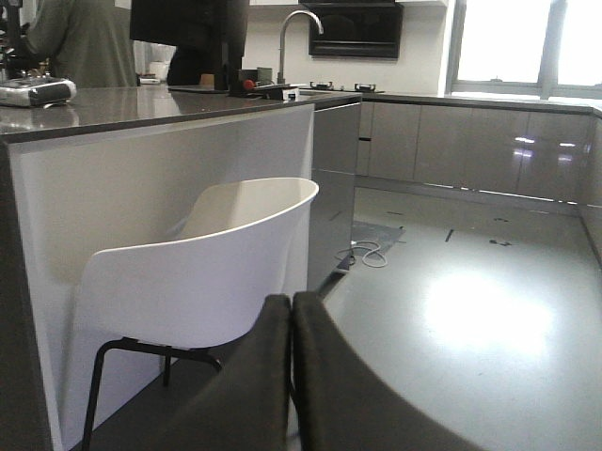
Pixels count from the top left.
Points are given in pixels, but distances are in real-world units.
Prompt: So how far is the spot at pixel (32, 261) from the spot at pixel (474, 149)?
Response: 376.5 centimetres

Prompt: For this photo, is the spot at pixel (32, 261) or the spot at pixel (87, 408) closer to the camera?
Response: the spot at pixel (32, 261)

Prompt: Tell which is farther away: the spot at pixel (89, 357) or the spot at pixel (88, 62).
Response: the spot at pixel (88, 62)

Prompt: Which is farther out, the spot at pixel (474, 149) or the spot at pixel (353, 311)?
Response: the spot at pixel (474, 149)

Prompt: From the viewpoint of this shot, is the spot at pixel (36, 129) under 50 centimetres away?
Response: no

